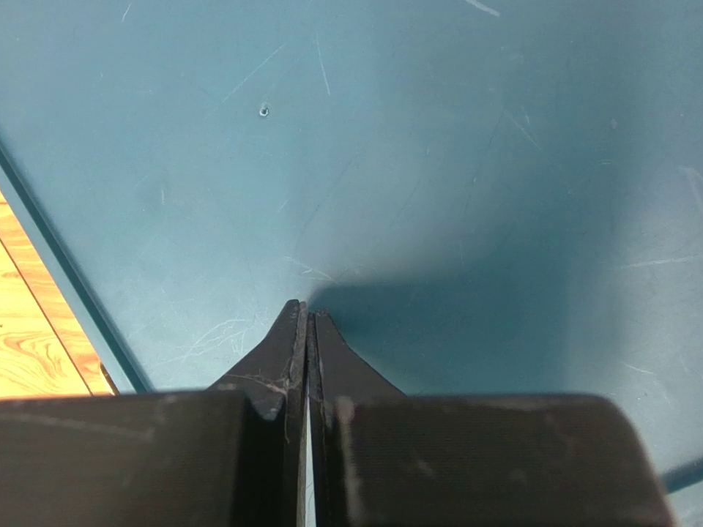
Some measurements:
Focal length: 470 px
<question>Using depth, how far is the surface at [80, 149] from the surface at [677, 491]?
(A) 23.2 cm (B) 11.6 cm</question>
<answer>(A)</answer>
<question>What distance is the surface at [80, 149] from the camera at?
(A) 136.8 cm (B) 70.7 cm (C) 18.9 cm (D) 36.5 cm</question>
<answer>(C)</answer>
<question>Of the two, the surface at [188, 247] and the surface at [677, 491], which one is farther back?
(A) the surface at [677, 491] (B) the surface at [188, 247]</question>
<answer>(B)</answer>
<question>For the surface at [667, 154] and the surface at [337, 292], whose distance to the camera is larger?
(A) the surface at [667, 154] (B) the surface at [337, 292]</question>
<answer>(B)</answer>
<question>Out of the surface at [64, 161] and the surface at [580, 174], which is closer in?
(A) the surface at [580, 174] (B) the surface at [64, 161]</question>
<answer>(A)</answer>
